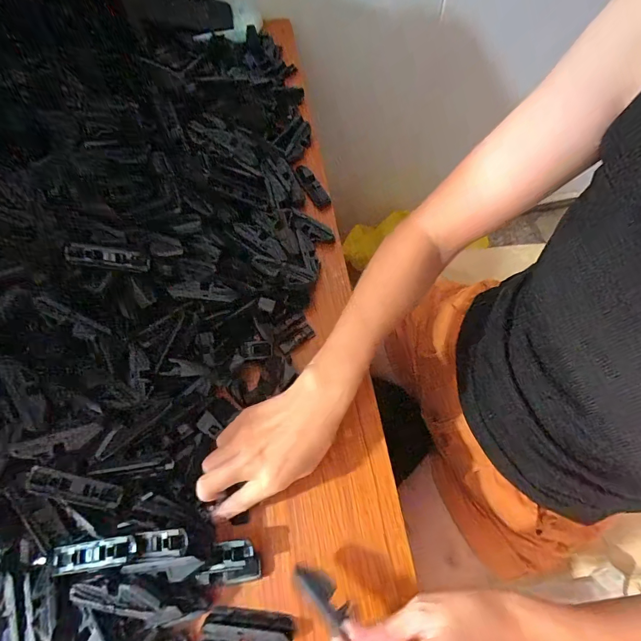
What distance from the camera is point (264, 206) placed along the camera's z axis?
0.44 meters

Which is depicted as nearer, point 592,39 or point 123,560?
point 592,39

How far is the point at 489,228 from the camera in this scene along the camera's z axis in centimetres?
32.2

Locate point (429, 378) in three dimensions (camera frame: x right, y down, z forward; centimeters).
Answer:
(14.9, 7.9, 51.1)

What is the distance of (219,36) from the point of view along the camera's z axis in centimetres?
58.2

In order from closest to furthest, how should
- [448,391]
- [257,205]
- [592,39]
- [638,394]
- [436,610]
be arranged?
[592,39] < [436,610] < [638,394] < [257,205] < [448,391]

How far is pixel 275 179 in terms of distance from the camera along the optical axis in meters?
0.46

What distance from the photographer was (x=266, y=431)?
0.30 m

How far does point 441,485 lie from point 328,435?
0.930 ft

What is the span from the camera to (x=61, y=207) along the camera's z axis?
14.41 inches

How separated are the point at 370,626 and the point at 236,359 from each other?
247mm

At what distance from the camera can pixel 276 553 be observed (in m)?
0.33

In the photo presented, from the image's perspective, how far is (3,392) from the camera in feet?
1.09

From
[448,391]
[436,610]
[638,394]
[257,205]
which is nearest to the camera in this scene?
[436,610]

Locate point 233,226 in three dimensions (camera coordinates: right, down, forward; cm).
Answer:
(-9.8, -10.6, 42.3)

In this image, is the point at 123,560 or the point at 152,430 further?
the point at 152,430

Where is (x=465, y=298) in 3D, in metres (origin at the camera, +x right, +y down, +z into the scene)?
(0.213, -0.032, 0.551)

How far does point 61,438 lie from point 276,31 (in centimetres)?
65.6

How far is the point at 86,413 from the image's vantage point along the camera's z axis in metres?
0.34

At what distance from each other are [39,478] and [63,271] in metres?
0.18

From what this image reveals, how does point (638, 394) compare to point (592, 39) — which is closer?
point (592, 39)

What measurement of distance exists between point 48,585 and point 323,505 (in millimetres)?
232

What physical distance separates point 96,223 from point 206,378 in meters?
0.19
